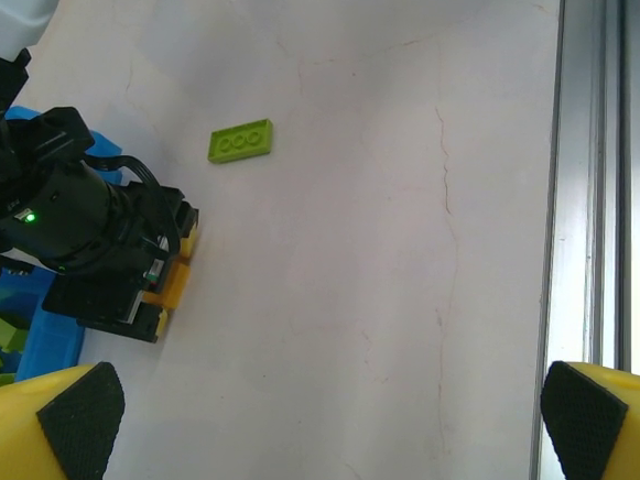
Input: lateral delta fingertips to the small lime green plastic brick at (248, 140)
I need it in cm.
Output: My estimate is 7.3 centimetres to the left.
Input: Left/right offset of the green lego at (8, 333) with respect to the end effector (cm)?
Output: Looks like 29.4 centimetres to the left.
Input: Is the green lego at (8, 333) beyond where the jaws end up after a 10 centimetres advance along their pointing direction?
Output: Yes
Input: After going 20 centimetres forward, am I still short of the small lime green plastic brick at (248, 140)?
Output: Yes
